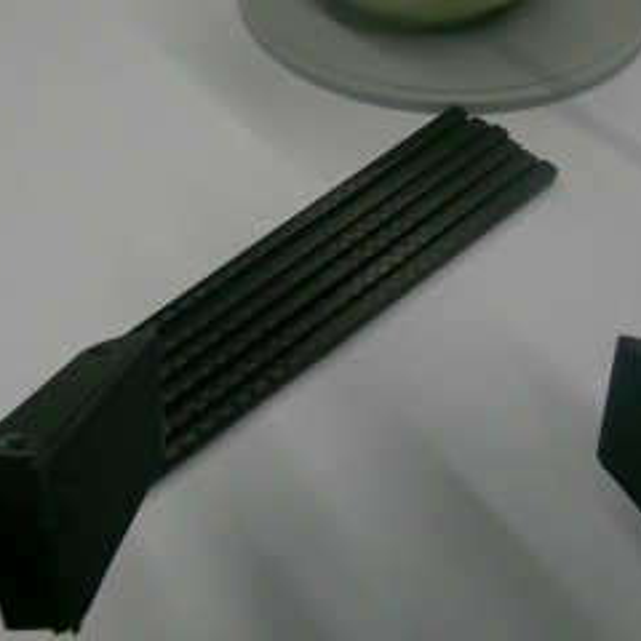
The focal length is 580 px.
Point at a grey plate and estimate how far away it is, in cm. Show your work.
Position in the image: (516, 60)
Edge pixels: (273, 56), (634, 56)
Apparent size = 634 - 273 = 361 px
Physical size ≈ 12.3 cm
Distance = focal length × physical size / apparent size = 580 × 12.3 / 361 = 19.8 cm
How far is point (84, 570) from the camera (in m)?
0.07
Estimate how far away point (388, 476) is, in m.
0.13
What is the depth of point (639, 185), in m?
0.17
